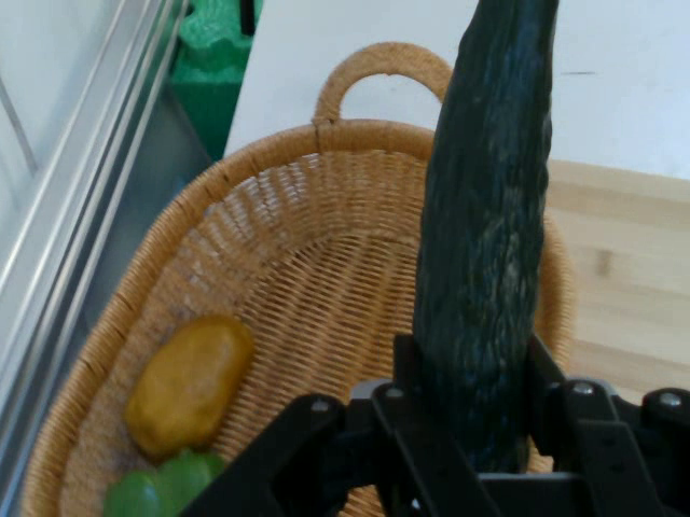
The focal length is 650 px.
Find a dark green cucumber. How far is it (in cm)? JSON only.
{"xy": [487, 177], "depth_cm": 15.2}
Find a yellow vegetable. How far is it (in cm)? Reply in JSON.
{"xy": [185, 388], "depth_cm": 37.9}
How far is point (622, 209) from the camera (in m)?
0.46
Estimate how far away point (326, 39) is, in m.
0.62
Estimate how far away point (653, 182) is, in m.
0.47
